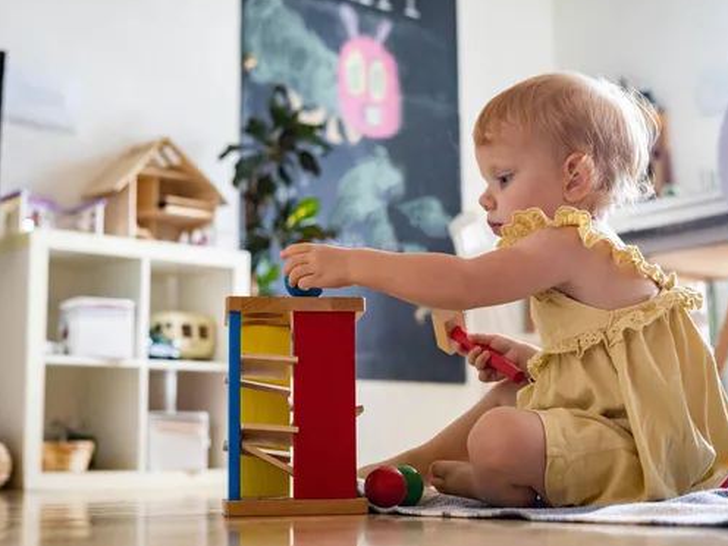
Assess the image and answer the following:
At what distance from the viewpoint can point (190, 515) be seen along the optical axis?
1252mm

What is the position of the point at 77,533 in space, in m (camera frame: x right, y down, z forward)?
(-0.25, 0.23, 0.99)

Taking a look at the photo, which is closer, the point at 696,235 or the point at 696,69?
the point at 696,235

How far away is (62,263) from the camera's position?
10.1ft

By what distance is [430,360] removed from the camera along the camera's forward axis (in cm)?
388

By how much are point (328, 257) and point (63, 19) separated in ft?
7.71

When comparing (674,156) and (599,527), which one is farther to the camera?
(674,156)

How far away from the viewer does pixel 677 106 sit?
3902 millimetres

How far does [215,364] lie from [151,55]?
1.01 metres

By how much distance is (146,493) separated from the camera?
90.7 inches

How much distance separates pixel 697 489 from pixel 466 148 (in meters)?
2.87

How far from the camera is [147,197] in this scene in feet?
10.3

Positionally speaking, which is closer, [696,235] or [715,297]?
[696,235]

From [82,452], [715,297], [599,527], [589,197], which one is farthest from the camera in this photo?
[715,297]

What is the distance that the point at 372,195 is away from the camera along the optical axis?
12.5 feet

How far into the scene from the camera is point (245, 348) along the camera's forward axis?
1.27 meters

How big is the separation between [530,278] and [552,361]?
0.42ft

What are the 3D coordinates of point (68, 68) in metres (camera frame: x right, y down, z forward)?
(-0.85, -0.59, 3.23)

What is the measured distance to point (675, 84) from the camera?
3.94 meters

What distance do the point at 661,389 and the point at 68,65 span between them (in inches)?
96.3

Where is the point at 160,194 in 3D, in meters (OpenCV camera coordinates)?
(-0.59, -0.23, 3.25)

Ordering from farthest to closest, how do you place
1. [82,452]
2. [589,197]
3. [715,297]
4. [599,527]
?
1. [715,297]
2. [82,452]
3. [589,197]
4. [599,527]

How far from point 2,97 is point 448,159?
1717mm
